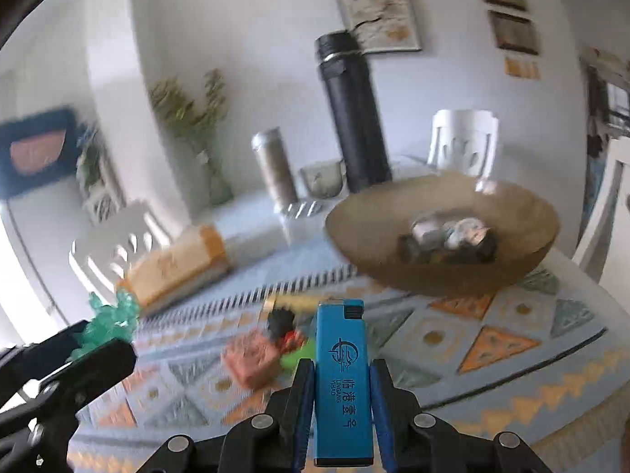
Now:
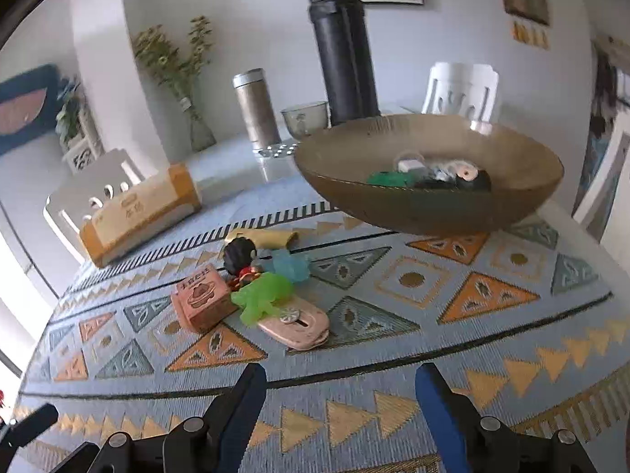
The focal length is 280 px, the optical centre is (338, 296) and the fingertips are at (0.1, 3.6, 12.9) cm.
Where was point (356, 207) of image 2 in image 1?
[385, 281]
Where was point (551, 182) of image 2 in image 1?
[549, 239]
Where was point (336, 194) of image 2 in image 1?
[365, 267]
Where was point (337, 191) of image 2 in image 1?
[366, 266]
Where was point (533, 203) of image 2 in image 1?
[534, 260]
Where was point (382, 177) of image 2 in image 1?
[401, 245]
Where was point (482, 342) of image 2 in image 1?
[494, 386]
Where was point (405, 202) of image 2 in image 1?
[425, 273]
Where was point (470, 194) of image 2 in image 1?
[480, 264]
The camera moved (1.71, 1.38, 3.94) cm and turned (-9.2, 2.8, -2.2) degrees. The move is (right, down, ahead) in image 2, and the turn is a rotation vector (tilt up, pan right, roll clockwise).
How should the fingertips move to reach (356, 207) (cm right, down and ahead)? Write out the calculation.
Same point in image 1: (385, 281)
Lens distortion: too large to triangulate
Depth by eye ≈ 19.9 cm
Right of the camera ≈ 1.3 cm
Down from the camera ≈ -6.6 cm
Offset = (right, down, depth) - fingertips = (1.3, -6.6, 19.9) - (0.1, 3.6, 12.9) = (1.2, -10.2, 7.0) cm
Between the fingers? no
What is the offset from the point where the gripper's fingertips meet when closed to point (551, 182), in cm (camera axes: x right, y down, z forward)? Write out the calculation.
Same point in image 1: (549, 239)
Lens distortion: too large to triangulate
Depth by eye ≈ 14.2 cm
Right of the camera ≈ 14.9 cm
Down from the camera ≈ -8.0 cm
Offset = (right, down, depth) - fingertips = (14.9, -8.0, 14.2) - (0.1, 3.6, 12.9) = (14.8, -11.6, 1.3) cm
Between the fingers? no
